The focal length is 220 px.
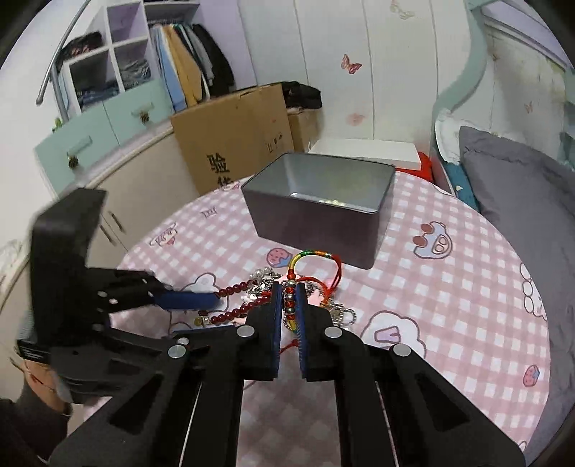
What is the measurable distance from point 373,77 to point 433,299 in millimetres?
1294

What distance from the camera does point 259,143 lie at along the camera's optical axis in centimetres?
79.4

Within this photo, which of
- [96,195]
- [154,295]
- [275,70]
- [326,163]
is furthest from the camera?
[275,70]

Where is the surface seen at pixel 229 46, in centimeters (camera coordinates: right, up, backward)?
(-36.0, 118.1, -99.6)

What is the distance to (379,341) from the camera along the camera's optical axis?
0.486 feet

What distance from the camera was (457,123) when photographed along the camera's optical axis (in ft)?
2.753

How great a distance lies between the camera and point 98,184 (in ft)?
2.022

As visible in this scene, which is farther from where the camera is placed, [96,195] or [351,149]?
[351,149]

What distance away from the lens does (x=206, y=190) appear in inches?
42.18

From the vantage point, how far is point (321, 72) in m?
1.053

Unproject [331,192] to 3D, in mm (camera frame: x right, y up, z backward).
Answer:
(58, 54, -280)

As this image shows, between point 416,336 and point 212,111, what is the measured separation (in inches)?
35.04

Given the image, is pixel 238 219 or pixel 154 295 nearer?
pixel 154 295

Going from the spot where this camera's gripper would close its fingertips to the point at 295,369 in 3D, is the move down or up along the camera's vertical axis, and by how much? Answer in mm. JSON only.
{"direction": "down", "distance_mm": 66}

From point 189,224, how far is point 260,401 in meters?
0.262

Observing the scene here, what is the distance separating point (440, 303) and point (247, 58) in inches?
60.15

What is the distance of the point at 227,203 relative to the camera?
0.334m

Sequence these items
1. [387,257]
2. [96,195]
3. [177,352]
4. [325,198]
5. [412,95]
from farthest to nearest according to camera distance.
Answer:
[412,95] > [325,198] > [387,257] > [96,195] > [177,352]

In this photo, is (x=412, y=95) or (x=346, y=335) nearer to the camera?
(x=346, y=335)

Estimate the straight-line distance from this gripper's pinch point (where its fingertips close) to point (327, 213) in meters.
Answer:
0.082

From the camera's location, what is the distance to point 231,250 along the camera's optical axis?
0.256 m

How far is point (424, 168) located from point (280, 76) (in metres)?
1.017

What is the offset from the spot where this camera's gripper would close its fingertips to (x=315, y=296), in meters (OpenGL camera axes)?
(0.023, -0.015, -0.049)

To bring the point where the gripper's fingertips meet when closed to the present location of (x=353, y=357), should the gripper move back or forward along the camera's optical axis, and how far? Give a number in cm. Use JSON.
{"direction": "back", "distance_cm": 6.6}

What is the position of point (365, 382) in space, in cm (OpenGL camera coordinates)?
(2.3, -4.3, -5.2)

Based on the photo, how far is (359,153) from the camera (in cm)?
110.0

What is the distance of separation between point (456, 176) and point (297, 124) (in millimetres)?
817
